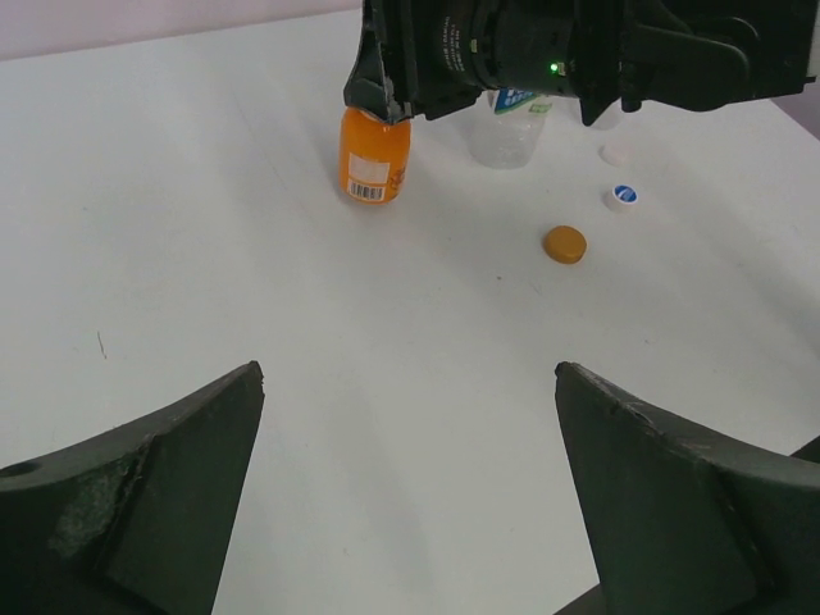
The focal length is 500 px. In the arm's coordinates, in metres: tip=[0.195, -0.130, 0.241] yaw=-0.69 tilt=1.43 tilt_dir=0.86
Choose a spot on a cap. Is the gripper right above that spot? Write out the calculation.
Cap: at (565, 242)
Going straight down, the gripper lands at: (372, 511)
Offset right in the image ~ 0.179 m
Offset up in the image ~ 0.249 m
Image right, in the arm's axes = (cos(yaw), sin(yaw)) = (cos(-0.69), sin(-0.69)) = (0.771, -0.637)
Image up, in the arm's axes = (-sin(yaw), cos(yaw)) = (0.637, 0.771)
Move = offset right * image right + offset up * image up = 0.179 * (0.771, -0.637) + 0.249 * (0.637, 0.771) = (0.297, 0.078) m
Goal = tip + move = (0.195, -0.130) + (0.297, 0.078) = (0.492, -0.052) m
Distance to move = sqrt(0.297**2 + 0.078**2) = 0.307 m
Lined up (within 0.02 m)? 0.307 >= 0.02, so no
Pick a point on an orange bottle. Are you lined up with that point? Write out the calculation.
Orange bottle: at (374, 147)
Going straight down, the gripper lands at: (372, 511)
Offset right in the image ~ -0.012 m
Offset up in the image ~ 0.274 m
Image right, in the arm's axes = (cos(yaw), sin(yaw)) = (cos(-0.69), sin(-0.69)) = (0.771, -0.637)
Image up, in the arm's axes = (-sin(yaw), cos(yaw)) = (0.637, 0.771)
Move = offset right * image right + offset up * image up = -0.012 * (0.771, -0.637) + 0.274 * (0.637, 0.771) = (0.165, 0.219) m
Goal = tip + move = (0.195, -0.130) + (0.165, 0.219) = (0.360, 0.089) m
Distance to move = sqrt(0.165**2 + 0.219**2) = 0.274 m
Lined up (within 0.02 m)? 0.274 >= 0.02, so no
